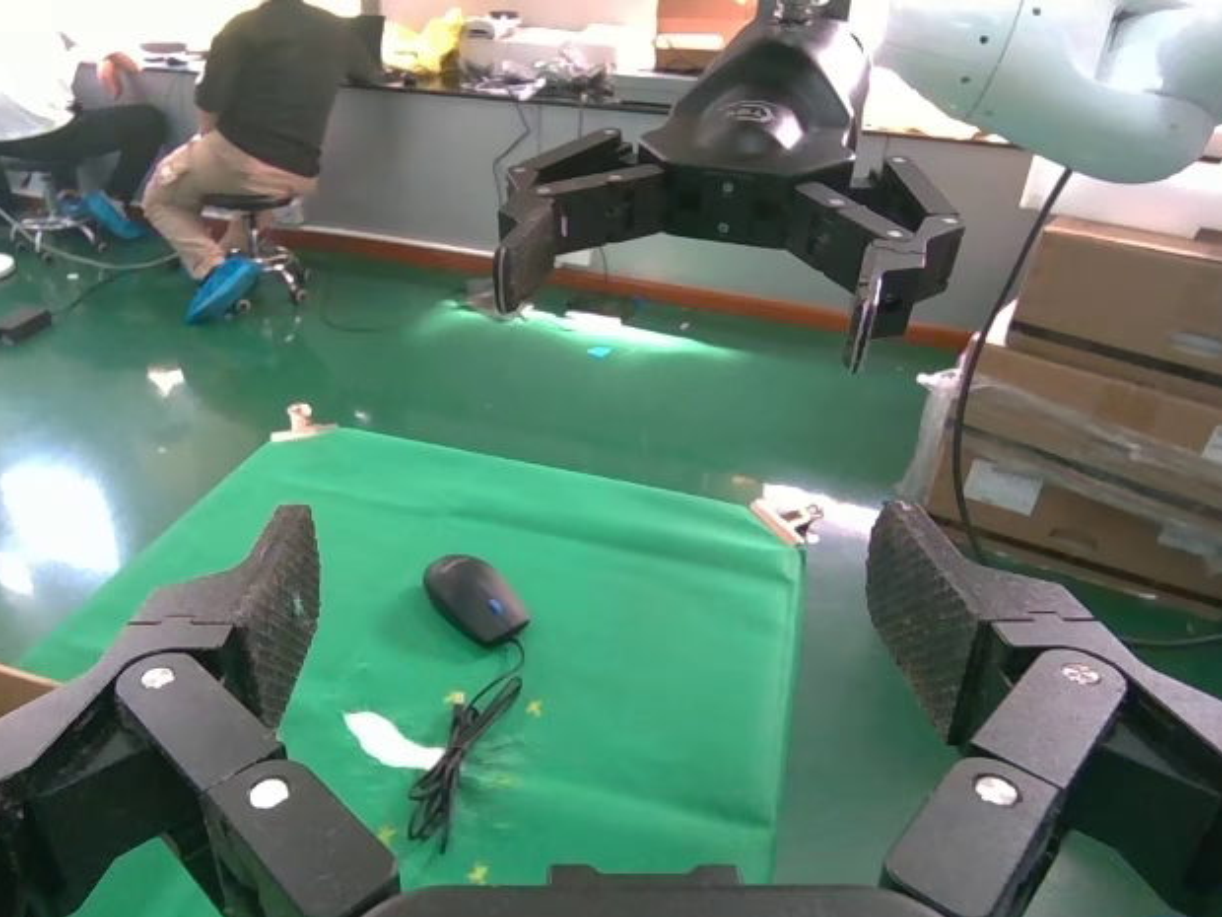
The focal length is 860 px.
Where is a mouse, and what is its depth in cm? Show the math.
Pixel: (475, 598)
Opposite edges: (437, 560), (514, 637)
Span in pixels = sqrt((514 - 437)**2 + (637 - 560)**2) = 109 px
Actual span ~ 9.4 cm
Distance from the camera = focal length * actual span / span in pixels = 860 * 9.4 / 109 = 74.2 cm
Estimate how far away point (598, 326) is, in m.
2.69
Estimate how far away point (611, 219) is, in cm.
37.2
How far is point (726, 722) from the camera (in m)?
0.64
